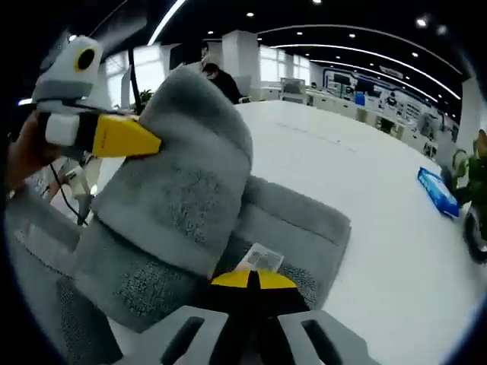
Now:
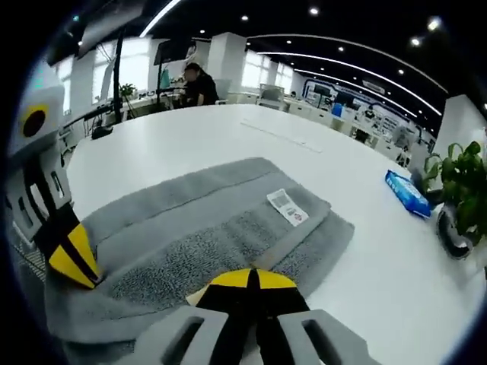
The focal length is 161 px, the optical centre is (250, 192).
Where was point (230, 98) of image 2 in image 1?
[253, 94]
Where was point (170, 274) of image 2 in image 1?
hidden
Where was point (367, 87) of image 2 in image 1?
[385, 73]
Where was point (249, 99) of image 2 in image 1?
[271, 93]
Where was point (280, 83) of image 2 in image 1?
[299, 75]
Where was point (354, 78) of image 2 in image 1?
[371, 64]
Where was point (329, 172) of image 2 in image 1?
[367, 173]
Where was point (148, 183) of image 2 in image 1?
hidden
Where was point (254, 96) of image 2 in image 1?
[276, 90]
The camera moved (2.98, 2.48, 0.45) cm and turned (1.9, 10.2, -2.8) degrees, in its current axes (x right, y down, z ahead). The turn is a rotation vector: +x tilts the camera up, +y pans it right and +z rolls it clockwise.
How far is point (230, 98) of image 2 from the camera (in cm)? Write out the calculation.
Same point in image 1: (253, 94)
Lens distortion: too large to triangulate
Depth by eye ≈ 300.8 cm
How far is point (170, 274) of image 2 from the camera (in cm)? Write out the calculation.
Same point in image 1: hidden, so can't triangulate
Depth by eye ≈ 9.7 cm
